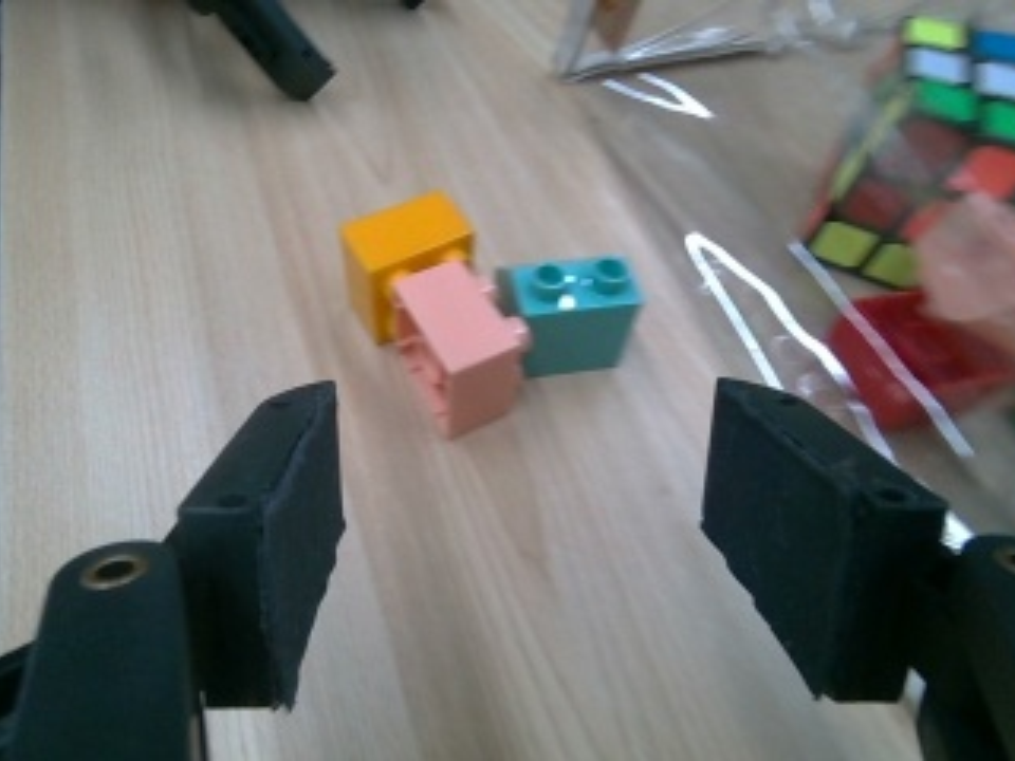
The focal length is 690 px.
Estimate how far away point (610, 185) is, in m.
0.24
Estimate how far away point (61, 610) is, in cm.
6.1
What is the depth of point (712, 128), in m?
0.26
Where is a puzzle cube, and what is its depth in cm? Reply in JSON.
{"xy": [975, 134], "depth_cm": 17.4}
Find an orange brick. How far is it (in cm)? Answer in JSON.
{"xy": [407, 252], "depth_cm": 17.8}
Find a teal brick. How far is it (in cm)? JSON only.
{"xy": [569, 315], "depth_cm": 17.6}
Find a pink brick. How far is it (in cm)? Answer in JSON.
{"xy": [461, 344], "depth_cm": 16.2}
